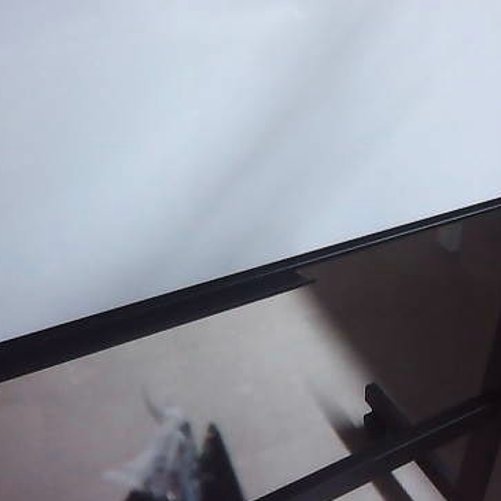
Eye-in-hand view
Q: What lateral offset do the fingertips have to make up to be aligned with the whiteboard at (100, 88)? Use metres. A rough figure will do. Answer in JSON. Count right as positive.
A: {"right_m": -0.10}
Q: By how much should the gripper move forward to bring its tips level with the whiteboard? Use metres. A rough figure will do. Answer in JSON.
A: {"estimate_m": 0.33}
